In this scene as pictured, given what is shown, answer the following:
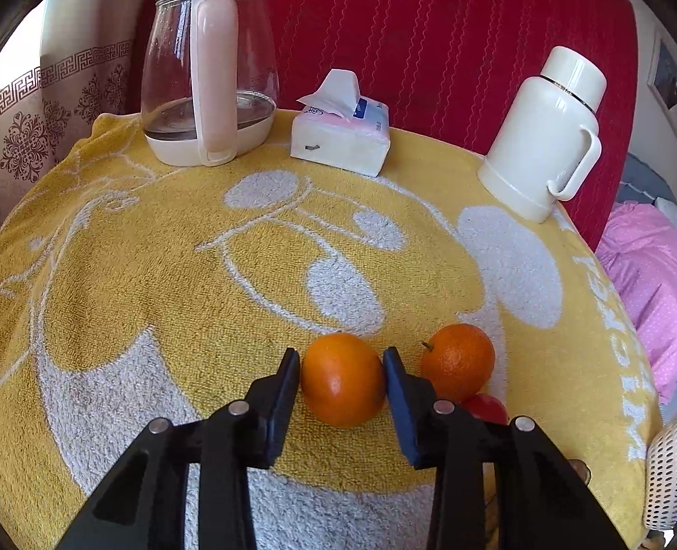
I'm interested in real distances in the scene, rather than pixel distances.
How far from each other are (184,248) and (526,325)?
248 millimetres

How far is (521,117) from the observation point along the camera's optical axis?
237 mm

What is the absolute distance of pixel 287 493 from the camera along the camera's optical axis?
0.289 ft

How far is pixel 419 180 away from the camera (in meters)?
0.274

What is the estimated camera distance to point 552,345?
166 millimetres

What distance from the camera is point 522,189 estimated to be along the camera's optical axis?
10.87 inches

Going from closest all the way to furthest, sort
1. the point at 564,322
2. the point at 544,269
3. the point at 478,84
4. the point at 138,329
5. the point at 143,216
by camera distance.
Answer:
the point at 138,329 < the point at 143,216 < the point at 564,322 < the point at 544,269 < the point at 478,84

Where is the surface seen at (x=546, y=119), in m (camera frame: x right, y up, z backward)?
(0.235, 0.180, -0.208)

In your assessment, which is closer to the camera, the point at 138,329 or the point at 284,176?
the point at 138,329

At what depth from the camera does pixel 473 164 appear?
1.127 ft

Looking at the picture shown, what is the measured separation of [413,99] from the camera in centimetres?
56.0

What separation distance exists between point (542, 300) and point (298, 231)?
0.699ft

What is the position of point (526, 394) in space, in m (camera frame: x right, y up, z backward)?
(0.123, -0.076, -0.136)

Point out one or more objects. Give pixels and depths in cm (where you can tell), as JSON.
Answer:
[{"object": "white thermos", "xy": [541, 137], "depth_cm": 22.5}, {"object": "yellow towel", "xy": [163, 275], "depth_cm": 14.0}, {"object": "glass kettle", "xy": [205, 78]}, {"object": "orange", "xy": [342, 383], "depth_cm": 9.8}, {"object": "small red fruit", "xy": [487, 408], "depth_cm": 10.7}, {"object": "tissue pack", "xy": [338, 137], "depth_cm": 23.1}]

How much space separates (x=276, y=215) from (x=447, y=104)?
62.9 centimetres

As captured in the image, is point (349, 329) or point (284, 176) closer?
point (349, 329)

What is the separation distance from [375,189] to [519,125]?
0.698ft

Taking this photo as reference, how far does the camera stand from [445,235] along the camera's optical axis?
216 mm
